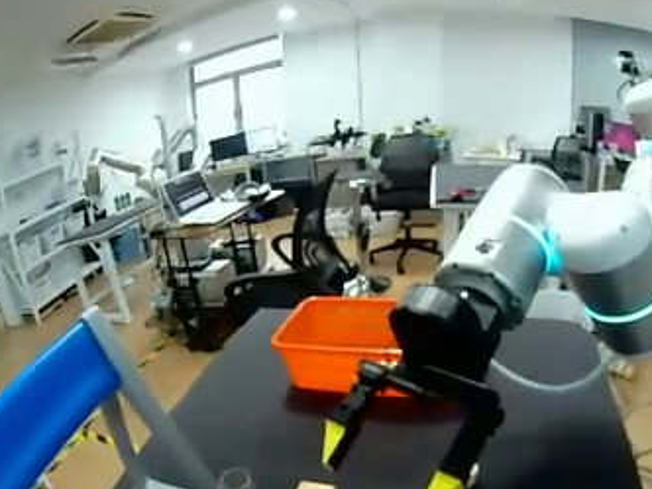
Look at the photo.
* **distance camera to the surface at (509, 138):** 380.8 centimeters.
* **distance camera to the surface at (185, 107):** 634.7 centimeters.
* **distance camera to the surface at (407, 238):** 317.0 centimeters.
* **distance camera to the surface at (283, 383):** 64.3 centimeters.
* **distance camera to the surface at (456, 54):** 465.3 centimeters.
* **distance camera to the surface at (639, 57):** 383.3 centimeters.
